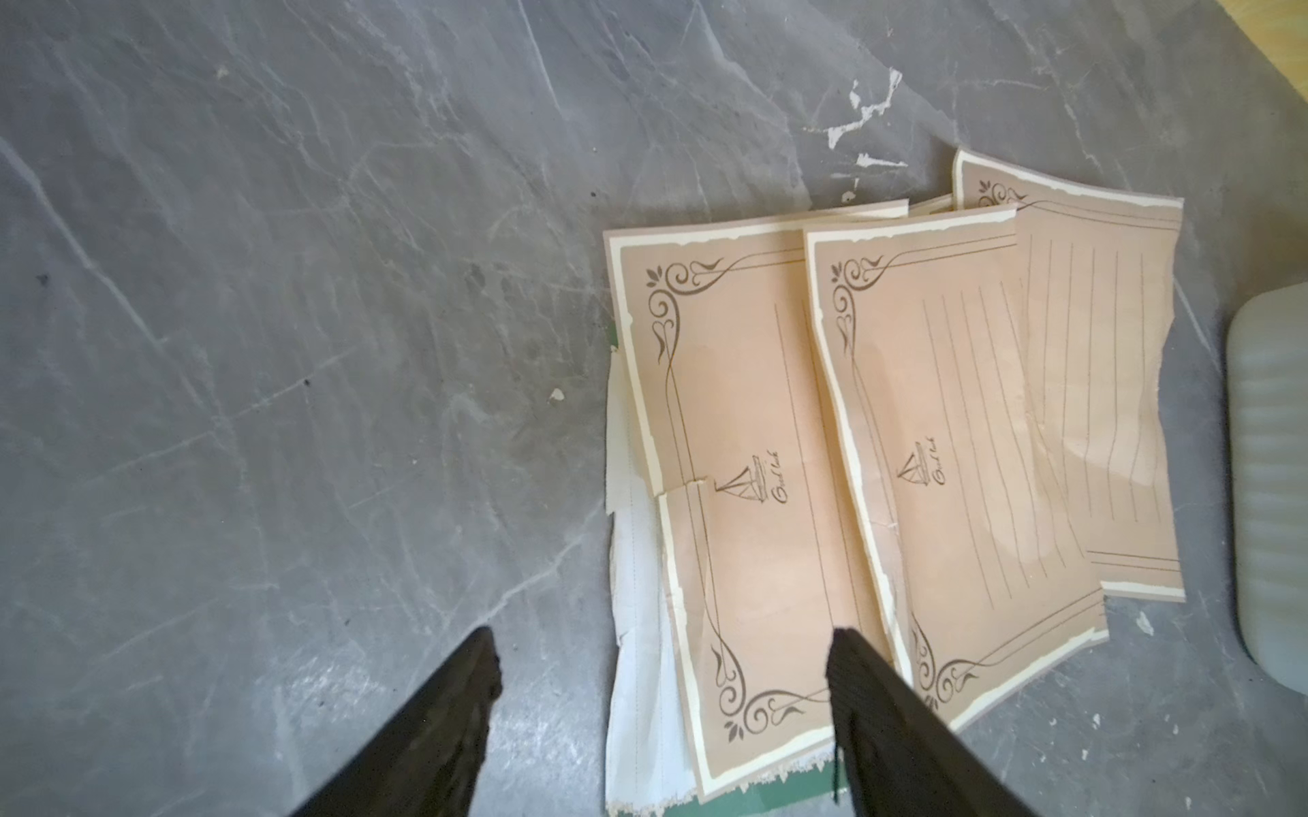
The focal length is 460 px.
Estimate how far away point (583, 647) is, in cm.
16.0
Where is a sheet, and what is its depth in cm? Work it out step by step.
Location: (997, 600)
Endpoints: (903, 220), (1010, 692)
Size in the image = √((1010 − 903)² + (692 − 220)²) = 484 px
Actual size ≈ 18.4 cm
Depth = focal length × actual size ÷ size in the image = 460 × 18.4 ÷ 484 = 17.5 cm
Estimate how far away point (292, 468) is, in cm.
13.8
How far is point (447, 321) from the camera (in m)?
0.15
